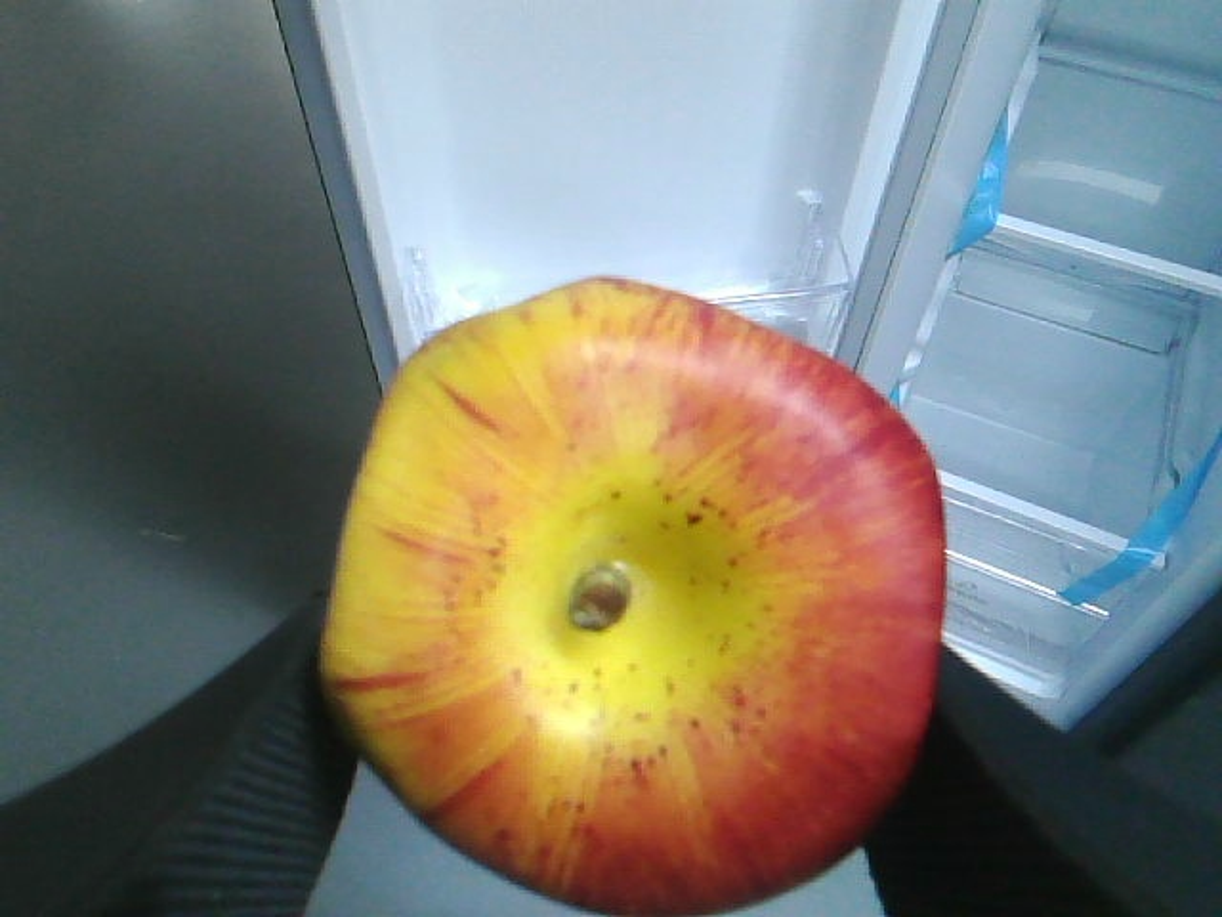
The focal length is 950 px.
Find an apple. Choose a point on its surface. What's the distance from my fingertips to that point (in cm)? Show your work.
Where the fingertips would meet: at (614, 669), depth ≈ 12.0 cm
Apple: at (631, 635), depth ≈ 9.9 cm
Ahead = object depth - fingertip depth = 9.9 - 12.0 = -2.1 cm
Right of the fingertips ≈ 0.2 cm
Down from the fingertips ≈ -0.9 cm
Distance = √(ahead² + right² + down²) = √((-2.1)² + 0.2² + (-0.9)²) = 2.3 cm
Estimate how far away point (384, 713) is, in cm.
8.5
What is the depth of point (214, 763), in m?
0.078
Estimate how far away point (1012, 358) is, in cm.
120.3
